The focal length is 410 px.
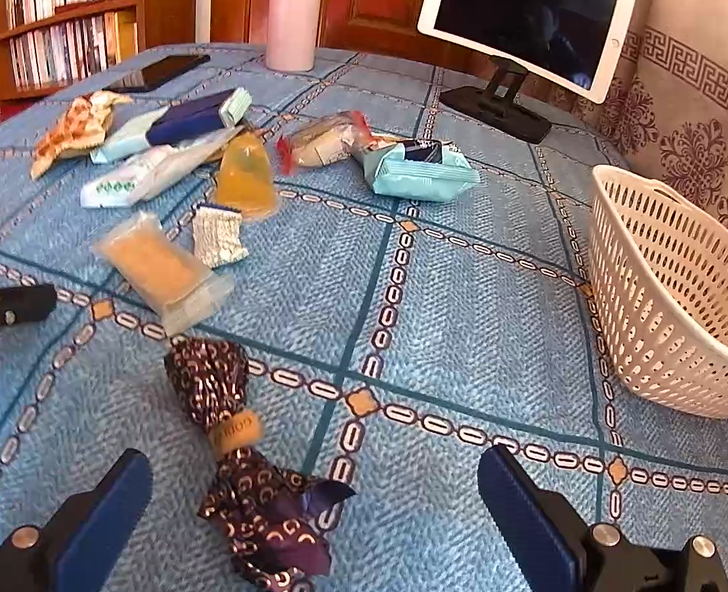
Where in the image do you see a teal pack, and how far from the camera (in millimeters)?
(422, 170), 246 millimeters

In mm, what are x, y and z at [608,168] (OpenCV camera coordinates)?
(161, -85, 219)

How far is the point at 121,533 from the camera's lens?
7.0cm

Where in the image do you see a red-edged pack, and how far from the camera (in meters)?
[323,140], 0.262 meters

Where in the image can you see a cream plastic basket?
(678, 295)

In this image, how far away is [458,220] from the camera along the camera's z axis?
264 mm

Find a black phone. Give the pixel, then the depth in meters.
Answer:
[169, 68], 0.427 meters

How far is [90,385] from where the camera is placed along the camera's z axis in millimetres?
135

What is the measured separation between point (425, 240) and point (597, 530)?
194 mm

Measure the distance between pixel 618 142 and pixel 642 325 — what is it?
502mm

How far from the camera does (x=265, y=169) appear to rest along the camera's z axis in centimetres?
22.2

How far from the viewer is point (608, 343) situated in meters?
0.191

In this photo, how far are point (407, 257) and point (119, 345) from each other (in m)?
0.156

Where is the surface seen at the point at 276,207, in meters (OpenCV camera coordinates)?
(-0.053, -0.055, 0.240)

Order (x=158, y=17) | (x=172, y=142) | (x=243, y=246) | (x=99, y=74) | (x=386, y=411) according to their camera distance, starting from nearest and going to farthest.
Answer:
(x=386, y=411)
(x=243, y=246)
(x=172, y=142)
(x=99, y=74)
(x=158, y=17)

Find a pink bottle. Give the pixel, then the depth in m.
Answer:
(294, 12), 0.406 m

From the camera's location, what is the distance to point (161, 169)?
0.678 feet

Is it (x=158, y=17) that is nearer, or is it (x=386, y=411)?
(x=386, y=411)

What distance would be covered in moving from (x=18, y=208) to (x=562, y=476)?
367 millimetres

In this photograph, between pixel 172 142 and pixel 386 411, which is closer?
pixel 386 411

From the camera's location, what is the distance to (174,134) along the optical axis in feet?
0.812

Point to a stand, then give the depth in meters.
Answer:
(503, 102), 0.440 meters

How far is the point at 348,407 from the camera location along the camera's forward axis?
15.5cm
